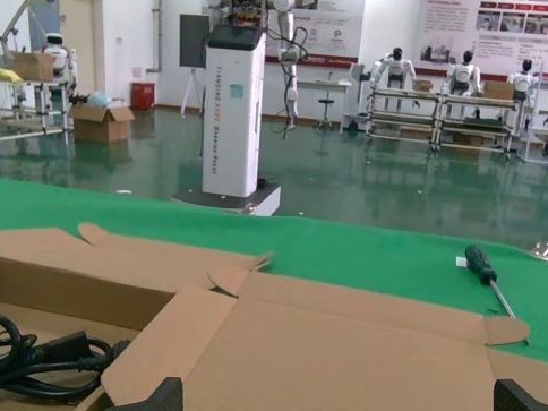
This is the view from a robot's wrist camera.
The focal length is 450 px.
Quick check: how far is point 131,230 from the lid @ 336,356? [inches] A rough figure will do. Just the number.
18
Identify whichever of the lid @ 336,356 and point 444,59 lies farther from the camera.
point 444,59
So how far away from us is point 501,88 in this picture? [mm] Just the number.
5557
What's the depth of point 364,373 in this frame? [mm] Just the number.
374
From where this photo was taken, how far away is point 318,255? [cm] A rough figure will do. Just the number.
69
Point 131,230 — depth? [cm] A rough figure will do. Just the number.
75
